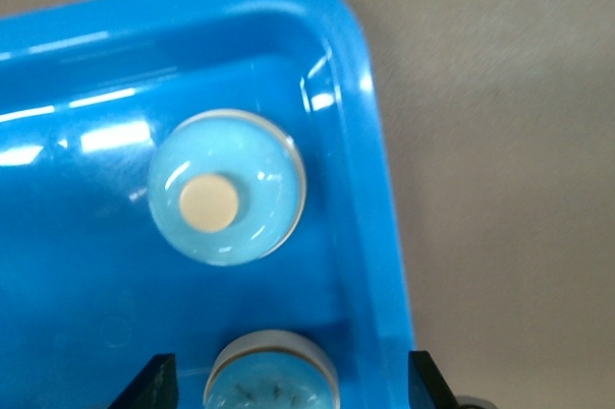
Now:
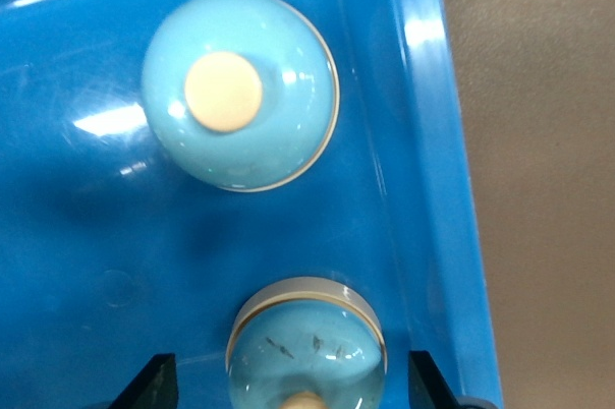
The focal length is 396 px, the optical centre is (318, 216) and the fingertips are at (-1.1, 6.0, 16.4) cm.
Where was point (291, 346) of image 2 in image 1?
[256, 393]
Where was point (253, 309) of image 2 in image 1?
[228, 356]
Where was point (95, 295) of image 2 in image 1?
[96, 336]
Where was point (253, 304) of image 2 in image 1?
[229, 352]
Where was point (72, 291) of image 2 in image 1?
[78, 332]
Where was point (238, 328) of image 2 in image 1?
[216, 371]
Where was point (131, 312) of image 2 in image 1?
[127, 353]
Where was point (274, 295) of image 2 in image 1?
[246, 346]
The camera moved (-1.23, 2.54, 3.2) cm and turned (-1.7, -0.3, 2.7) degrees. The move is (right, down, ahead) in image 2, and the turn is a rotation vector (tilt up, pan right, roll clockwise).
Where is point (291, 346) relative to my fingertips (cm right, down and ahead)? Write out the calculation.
In image 1: (256, 393)
Lens distortion: small
Without the rotation = (256, 393) rotated by (1.7, 0.3, -2.7) degrees = (267, 382)
Parallax in y = 382 − 346 = 36 px
Pixels from centre = 382 − 216 = 166 px
Depth = (focal length × move down − pixels from centre × move ahead) ÷ parallax = (396 × 2.54 − 166 × 3.2) ÷ 36 = (1005.84 − 531.2) ÷ 36 = 474.64 ÷ 36 = 13.2 cm
Right of the camera = (x − centre x) × depth ÷ focal length = (291 − 318) × 13.2 ÷ 396 = -0.9 cm
Down from the camera = (y − centre y) × depth ÷ focal length = (346 − 216) × 13.2 ÷ 396 = 4.3 cm
Offset = (right, down, depth) − fingertips = (-0.9, 4.3, 13.2) − (-1.1, 6.0, 16.4) = (0.2, -1.7, -3.2) cm
Between the fingers? no
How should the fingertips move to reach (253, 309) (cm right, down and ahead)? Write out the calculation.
In image 1: (228, 356)
Lens distortion: small
Without the rotation = (228, 356) rotated by (1.7, 0.3, -2.7) degrees = (237, 347)
Parallax in y = 347 − 309 = 38 px
Pixels from centre = 347 − 216 = 131 px
Depth = (focal length × move down − pixels from centre × move ahead) ÷ parallax = (396 × 2.54 − 131 × 3.2) ÷ 38 = (1005.84 − 419.2) ÷ 38 = 586.64 ÷ 38 = 15.4 cm
Right of the camera = (x − centre x) × depth ÷ focal length = (253 − 318) × 15.4 ÷ 396 = -2.5 cm
Down from the camera = (y − centre y) × depth ÷ focal length = (309 − 216) × 15.4 ÷ 396 = 3.6 cm
Offset = (right, down, depth) − fingertips = (-2.5, 3.6, 15.4) − (-1.1, 6.0, 16.4) = (-1.4, -2.4, -1.0) cm
Between the fingers? no
